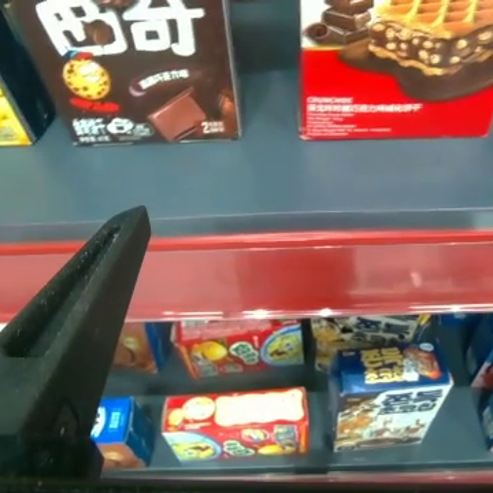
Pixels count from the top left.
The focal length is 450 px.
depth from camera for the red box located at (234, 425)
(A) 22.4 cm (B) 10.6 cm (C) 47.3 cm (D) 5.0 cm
(C) 47.3 cm
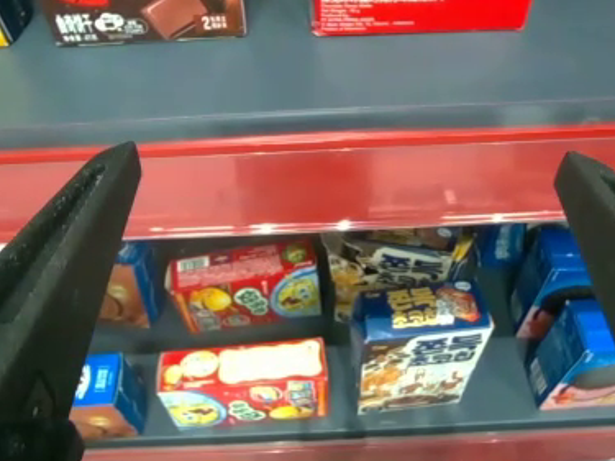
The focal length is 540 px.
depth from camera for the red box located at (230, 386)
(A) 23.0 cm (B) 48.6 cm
(B) 48.6 cm
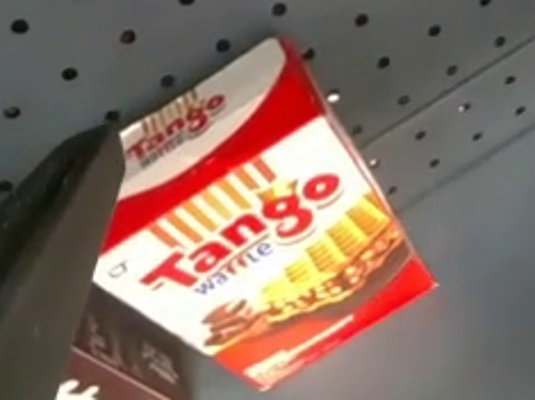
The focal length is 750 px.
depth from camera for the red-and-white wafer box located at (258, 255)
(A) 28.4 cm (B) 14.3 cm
(A) 28.4 cm
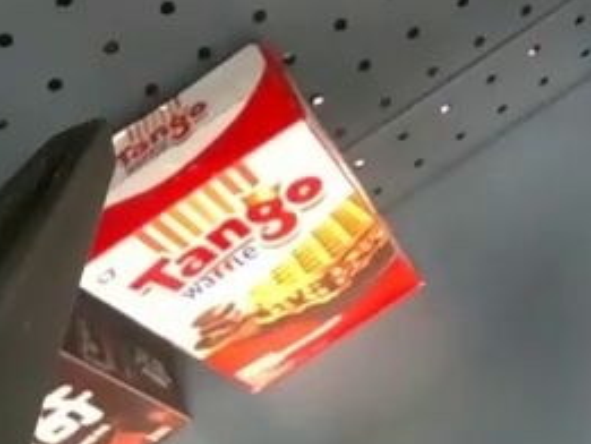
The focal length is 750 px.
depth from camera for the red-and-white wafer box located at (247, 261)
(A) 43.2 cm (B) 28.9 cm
(B) 28.9 cm
